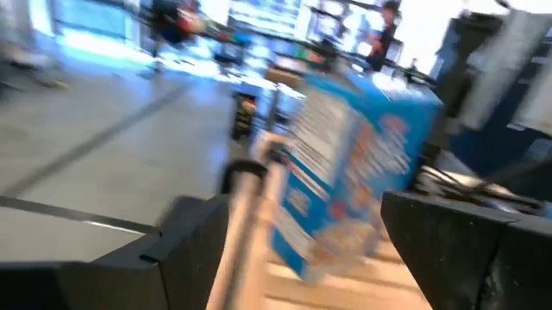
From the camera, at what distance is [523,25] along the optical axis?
8.843ft

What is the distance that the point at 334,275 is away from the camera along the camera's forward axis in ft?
0.652

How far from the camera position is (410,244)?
0.288 feet

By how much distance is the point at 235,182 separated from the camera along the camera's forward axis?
1.909ft

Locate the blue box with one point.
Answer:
(354, 173)

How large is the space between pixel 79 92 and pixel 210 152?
1.732 m

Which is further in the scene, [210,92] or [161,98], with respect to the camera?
[210,92]

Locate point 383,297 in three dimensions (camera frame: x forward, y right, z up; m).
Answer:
(0.195, 0.074, -0.098)

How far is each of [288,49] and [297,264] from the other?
382.7 cm

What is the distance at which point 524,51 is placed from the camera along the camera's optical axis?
2.644m

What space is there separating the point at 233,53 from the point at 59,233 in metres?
3.028

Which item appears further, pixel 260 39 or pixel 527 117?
pixel 260 39

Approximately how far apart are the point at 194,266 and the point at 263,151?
2.080ft

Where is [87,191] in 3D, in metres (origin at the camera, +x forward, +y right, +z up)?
(1.690, -1.168, -0.207)

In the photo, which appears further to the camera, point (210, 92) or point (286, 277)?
point (210, 92)

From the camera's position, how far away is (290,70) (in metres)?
1.945

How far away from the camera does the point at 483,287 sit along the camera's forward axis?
0.061m

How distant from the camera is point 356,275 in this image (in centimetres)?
20.9
